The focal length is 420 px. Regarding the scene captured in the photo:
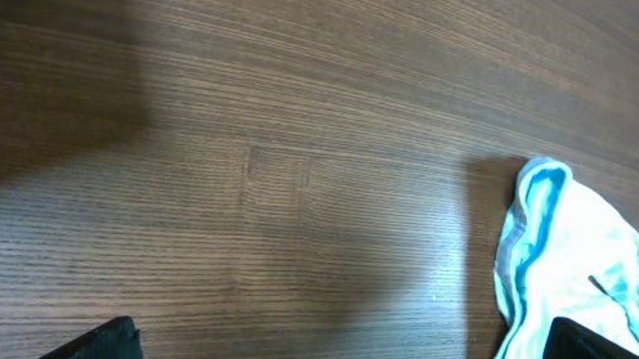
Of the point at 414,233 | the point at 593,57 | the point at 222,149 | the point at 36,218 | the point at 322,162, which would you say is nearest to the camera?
the point at 36,218

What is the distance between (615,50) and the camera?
0.410 metres

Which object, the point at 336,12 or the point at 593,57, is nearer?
the point at 336,12

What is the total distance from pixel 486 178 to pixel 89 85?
0.268 meters

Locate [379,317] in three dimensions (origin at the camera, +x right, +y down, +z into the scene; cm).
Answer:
(3.9, 8.9, 26.7)

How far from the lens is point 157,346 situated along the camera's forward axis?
0.214m

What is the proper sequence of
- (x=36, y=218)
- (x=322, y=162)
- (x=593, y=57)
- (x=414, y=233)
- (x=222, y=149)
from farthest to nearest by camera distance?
1. (x=593, y=57)
2. (x=414, y=233)
3. (x=322, y=162)
4. (x=222, y=149)
5. (x=36, y=218)

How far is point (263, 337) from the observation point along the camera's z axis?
0.772 feet

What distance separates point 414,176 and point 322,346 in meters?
0.127

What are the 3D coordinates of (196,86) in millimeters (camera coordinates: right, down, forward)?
(-67, -51, 235)

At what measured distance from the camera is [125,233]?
21.3 centimetres

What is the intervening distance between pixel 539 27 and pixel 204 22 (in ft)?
0.955

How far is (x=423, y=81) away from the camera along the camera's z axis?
0.301m

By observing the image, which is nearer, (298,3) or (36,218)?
(36,218)

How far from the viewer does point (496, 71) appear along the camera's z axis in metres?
0.334

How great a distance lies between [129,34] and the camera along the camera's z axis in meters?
0.224

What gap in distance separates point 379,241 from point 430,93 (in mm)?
116

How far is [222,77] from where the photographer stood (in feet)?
0.792

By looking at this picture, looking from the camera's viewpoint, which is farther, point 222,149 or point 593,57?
point 593,57

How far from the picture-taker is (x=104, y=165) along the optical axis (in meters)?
0.213

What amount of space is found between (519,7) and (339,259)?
0.274 meters

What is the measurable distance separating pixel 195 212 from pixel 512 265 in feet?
0.769

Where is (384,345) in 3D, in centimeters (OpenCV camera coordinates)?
(4.2, 10.8, 26.6)
